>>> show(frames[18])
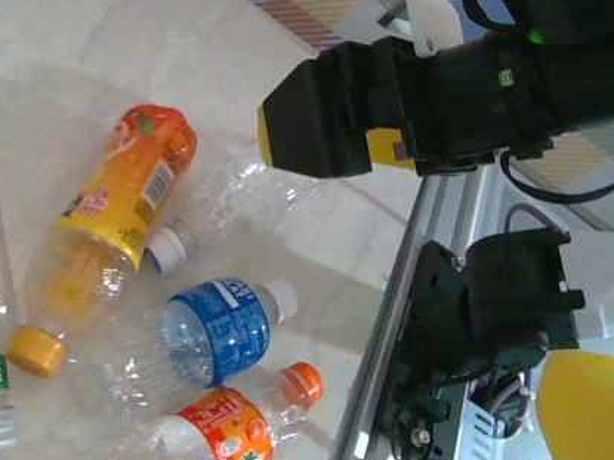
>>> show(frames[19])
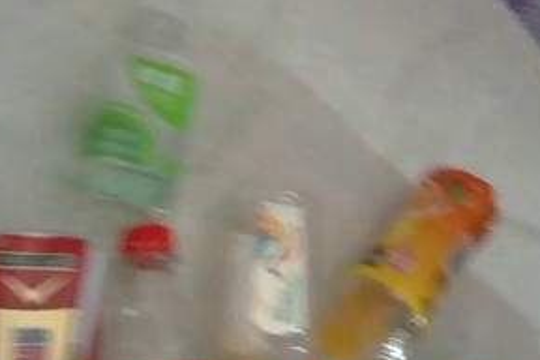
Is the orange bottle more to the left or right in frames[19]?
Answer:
right
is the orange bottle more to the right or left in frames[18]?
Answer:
left
